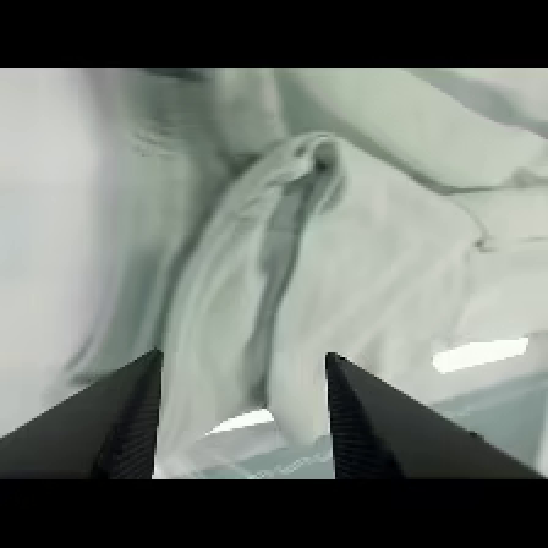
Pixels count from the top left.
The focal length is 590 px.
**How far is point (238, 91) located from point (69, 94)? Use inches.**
3.0

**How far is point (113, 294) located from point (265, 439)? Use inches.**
5.9

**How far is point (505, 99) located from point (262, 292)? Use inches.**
8.4

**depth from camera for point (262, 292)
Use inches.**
12.2

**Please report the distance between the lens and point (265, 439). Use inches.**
13.9

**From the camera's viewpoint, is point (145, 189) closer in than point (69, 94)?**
No

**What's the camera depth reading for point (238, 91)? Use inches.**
10.0

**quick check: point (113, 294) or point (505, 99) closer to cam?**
point (113, 294)

